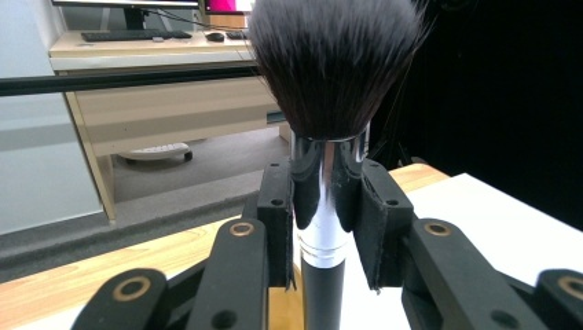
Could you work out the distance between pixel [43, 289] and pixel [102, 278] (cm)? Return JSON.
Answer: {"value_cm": 6.2}
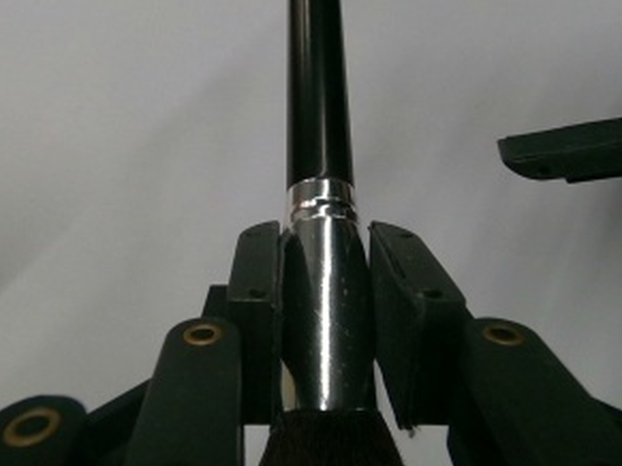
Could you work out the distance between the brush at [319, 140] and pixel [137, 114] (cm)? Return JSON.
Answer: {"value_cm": 17.5}
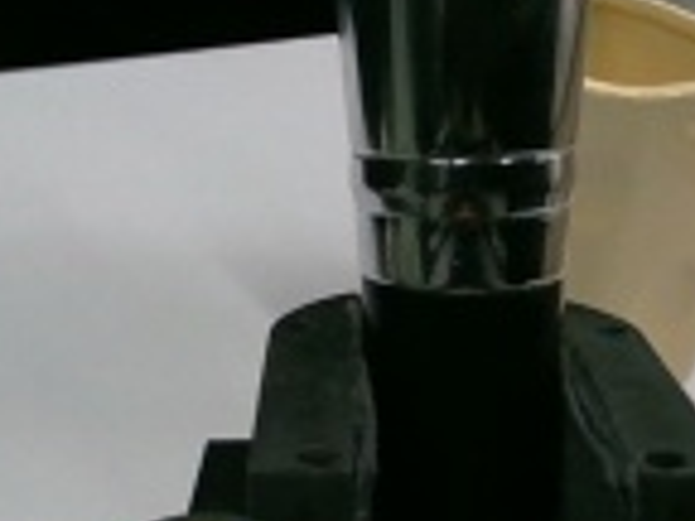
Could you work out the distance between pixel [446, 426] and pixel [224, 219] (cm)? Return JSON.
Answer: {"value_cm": 31.9}
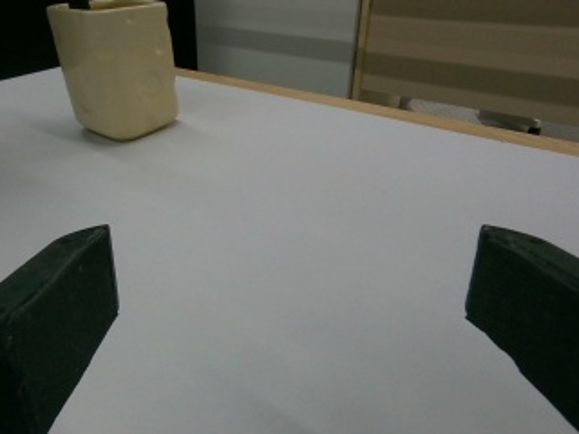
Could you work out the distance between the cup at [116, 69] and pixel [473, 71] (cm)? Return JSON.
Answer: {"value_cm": 128.2}
